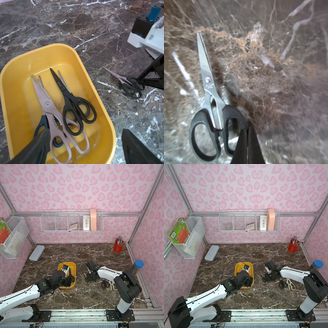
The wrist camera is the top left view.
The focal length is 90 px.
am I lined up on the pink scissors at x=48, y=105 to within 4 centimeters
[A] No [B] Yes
[A]
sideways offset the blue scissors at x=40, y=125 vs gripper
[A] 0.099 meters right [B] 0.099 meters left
[B]
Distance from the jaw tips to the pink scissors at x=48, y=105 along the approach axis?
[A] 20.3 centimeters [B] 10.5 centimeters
[B]
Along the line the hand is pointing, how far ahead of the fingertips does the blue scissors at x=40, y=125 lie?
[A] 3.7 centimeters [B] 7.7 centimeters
[B]
